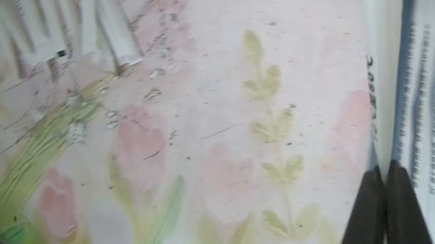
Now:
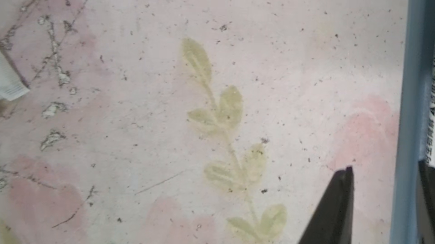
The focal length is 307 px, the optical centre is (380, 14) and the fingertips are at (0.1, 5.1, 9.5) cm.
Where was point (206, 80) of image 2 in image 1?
[258, 60]
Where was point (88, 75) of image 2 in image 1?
[181, 51]
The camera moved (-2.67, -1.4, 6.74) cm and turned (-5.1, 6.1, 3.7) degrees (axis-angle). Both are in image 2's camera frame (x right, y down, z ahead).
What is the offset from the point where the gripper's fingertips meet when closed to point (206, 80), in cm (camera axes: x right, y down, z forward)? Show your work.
In image 1: (258, 60)
Lens distortion: small
Without the rotation = (258, 60) rotated by (5.1, -6.1, -3.7) degrees = (222, 43)
Shift in y = 43 - 80 = -37 px
Pixels from centre = 43 - 14 = 29 px
Depth = (focal length * move down - pixels from centre * move ahead) / shift = (307 * (-1.4) - 29 * 6.74) / (-37) = (-429.8 - 195.46) / (-37) = -625.26 / (-37) = 16.9 cm
Right of the camera ≈ -9.6 cm
Down from the camera ≈ 3.4 cm
Offset = (right, down, depth) - fingertips = (-9.6, 3.4, 16.9) - (0.1, 5.1, 9.5) = (-9.7, -1.7, 7.4) cm
Between the fingers? no
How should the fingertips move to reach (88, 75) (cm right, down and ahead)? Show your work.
In image 1: (181, 51)
Lens distortion: small
Without the rotation = (181, 51) rotated by (5.1, -6.1, -3.7) degrees = (135, 40)
Shift in x = 135 - 88 = 47 px
Pixels from centre = 135 - 380 = -245 px
Depth = (focal length * move right - pixels from centre * move ahead) / shift = (307 * (-2.67) - (-245) * 6.74) / 47 = (-819.69 - (-1651.3)) / 47 = 831.61 / 47 = 17.7 cm
Right of the camera ≈ -16.9 cm
Down from the camera ≈ 3.3 cm
Offset = (right, down, depth) - fingertips = (-16.9, 3.3, 17.7) - (0.1, 5.1, 9.5) = (-17.0, -1.8, 8.2) cm
Between the fingers? no
